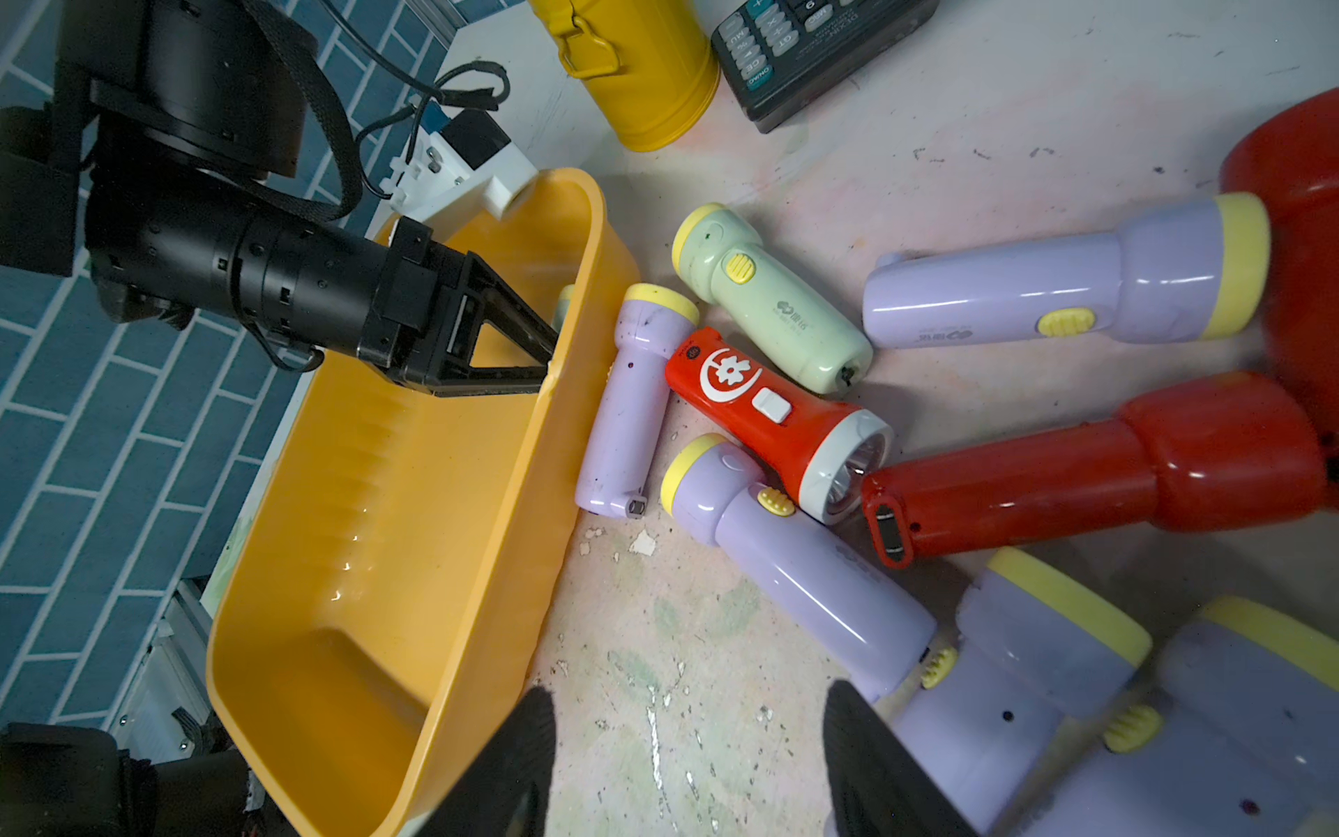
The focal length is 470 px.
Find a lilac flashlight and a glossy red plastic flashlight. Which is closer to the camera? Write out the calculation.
Lilac flashlight: pixel (657, 315), depth: about 25.7 cm
Glossy red plastic flashlight: pixel (820, 440), depth: about 19.3 cm
Depths: 19.3 < 25.7
Closer: glossy red plastic flashlight
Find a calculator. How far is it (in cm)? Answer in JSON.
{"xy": [788, 47], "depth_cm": 29.3}
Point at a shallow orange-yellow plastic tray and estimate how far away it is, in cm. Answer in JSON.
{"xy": [383, 608], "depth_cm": 35.5}
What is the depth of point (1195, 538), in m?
0.167
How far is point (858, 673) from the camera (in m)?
0.175
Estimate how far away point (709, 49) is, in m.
0.340
